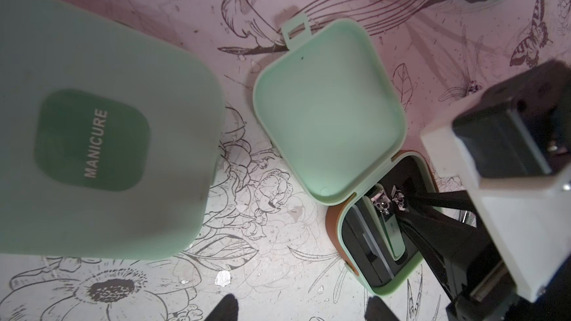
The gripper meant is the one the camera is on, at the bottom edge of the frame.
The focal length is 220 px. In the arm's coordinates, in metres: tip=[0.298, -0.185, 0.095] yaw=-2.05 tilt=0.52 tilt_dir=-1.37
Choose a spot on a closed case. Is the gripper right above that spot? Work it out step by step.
Closed case: pixel (102, 93)
Where the gripper would land: (259, 238)
Gap right in the image ≈ -0.077 m
Gap up in the image ≈ 0.087 m
Image right, in the arm's axes = (cos(yaw), sin(yaw)) = (cos(-2.05), sin(-2.05)) = (-0.461, -0.887)
Image up, in the arm's axes = (-sin(yaw), cos(yaw)) = (0.887, -0.461)
Move = gap right × image right + gap up × image up = -0.077 × (-0.461, -0.887) + 0.087 × (0.887, -0.461) = (0.113, 0.028) m
Goal = tip + move = (0.298, -0.185) + (0.113, 0.028) = (0.411, -0.157) m
Distance to move = √(0.113² + 0.028²) = 0.116 m
Lined up (within 0.02 m)? 0.116 ≥ 0.02, so no
